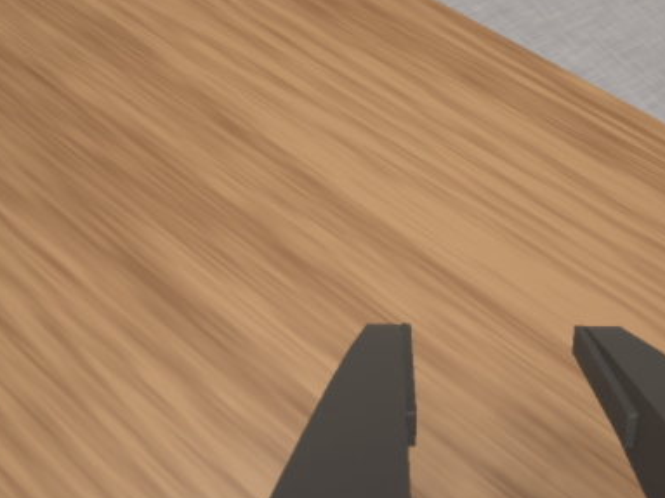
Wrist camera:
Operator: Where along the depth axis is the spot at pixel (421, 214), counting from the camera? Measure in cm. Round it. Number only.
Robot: 26
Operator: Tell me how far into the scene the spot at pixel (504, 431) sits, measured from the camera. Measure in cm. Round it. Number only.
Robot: 22
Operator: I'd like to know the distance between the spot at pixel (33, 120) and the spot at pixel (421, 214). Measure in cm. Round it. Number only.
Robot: 16
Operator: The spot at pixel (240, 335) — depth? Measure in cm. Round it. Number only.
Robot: 24
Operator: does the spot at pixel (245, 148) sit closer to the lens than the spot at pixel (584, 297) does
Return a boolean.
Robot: False
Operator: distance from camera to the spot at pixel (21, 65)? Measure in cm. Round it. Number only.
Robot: 31
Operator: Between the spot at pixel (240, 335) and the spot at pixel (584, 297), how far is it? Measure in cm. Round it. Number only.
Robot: 12
